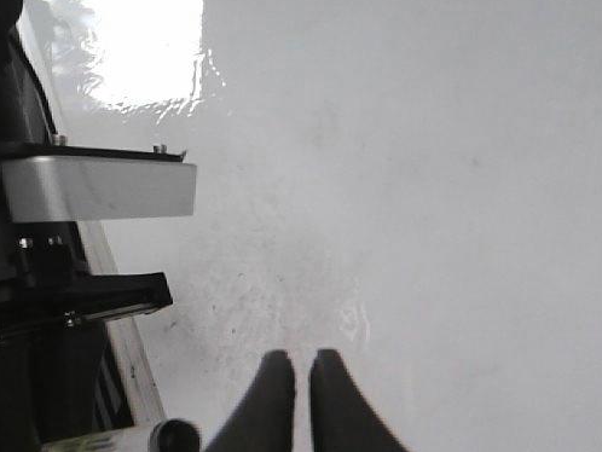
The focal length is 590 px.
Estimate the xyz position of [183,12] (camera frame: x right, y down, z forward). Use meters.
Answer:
(-0.113, -0.205, 0.575)

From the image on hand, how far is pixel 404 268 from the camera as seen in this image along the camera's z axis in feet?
1.121

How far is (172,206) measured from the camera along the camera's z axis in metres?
0.222

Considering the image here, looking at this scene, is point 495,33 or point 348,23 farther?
point 348,23

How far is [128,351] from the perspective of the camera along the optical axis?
1.332 ft

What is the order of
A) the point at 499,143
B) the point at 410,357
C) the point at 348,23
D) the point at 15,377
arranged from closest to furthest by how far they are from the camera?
1. the point at 15,377
2. the point at 410,357
3. the point at 499,143
4. the point at 348,23

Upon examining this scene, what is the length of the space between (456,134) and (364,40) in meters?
0.121

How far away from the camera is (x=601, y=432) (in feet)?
0.853

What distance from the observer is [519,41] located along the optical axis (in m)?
0.374

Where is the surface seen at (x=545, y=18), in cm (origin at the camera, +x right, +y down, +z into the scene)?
(15.3, -13.0, 37.2)

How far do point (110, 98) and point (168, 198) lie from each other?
1.262 ft

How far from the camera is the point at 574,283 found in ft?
0.962

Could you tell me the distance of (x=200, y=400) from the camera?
36.4cm

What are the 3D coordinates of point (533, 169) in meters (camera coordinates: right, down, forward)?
(0.130, -0.031, 0.331)

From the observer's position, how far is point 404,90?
402mm

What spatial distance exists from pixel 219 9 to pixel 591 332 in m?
0.424

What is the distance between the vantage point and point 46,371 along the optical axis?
0.787 ft

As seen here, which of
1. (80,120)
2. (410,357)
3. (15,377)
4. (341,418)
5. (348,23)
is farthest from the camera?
(80,120)

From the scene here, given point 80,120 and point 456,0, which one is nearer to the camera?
point 456,0

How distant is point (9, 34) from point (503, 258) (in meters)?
0.261

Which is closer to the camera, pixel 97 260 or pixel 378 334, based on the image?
pixel 378 334

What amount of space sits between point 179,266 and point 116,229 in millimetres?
82

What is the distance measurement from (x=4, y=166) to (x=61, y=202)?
33 millimetres
